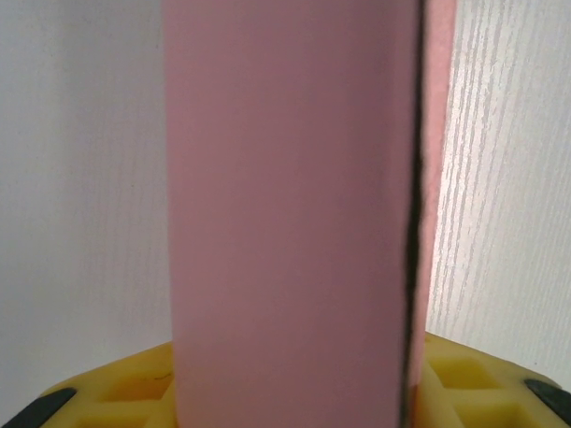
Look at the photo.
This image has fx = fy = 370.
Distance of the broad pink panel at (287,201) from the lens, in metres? That's 0.058 metres.
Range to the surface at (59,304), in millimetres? Approximately 160 millimetres.
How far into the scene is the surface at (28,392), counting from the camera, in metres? The surface at (28,392) sits about 0.167 metres away.
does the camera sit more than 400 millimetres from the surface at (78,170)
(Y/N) N
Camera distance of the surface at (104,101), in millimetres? About 148 millimetres.
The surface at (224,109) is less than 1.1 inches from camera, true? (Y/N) N
